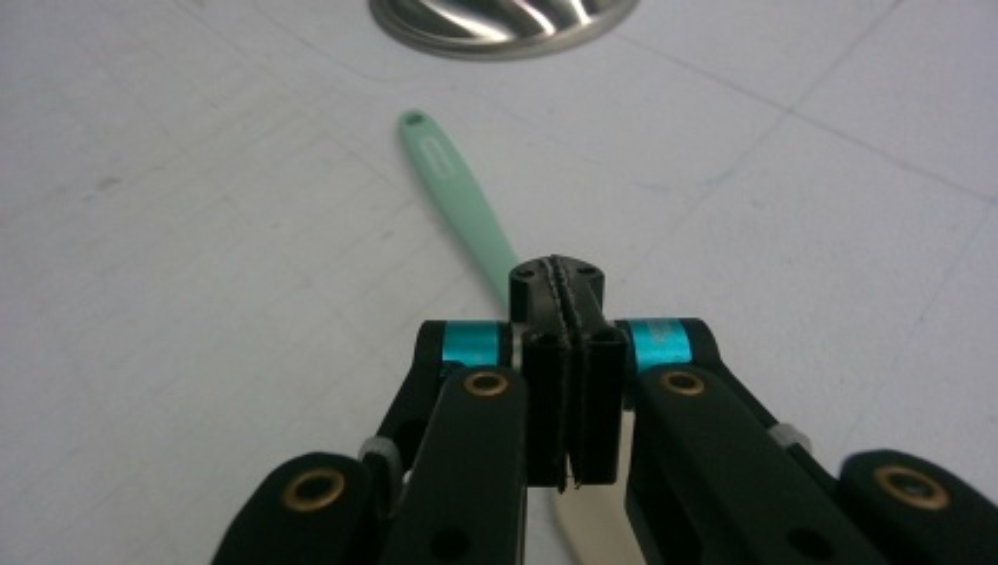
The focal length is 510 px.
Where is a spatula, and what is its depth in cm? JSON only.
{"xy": [455, 187], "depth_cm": 19.0}
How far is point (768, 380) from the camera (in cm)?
14.4
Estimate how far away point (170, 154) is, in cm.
21.7
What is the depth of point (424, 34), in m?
0.24
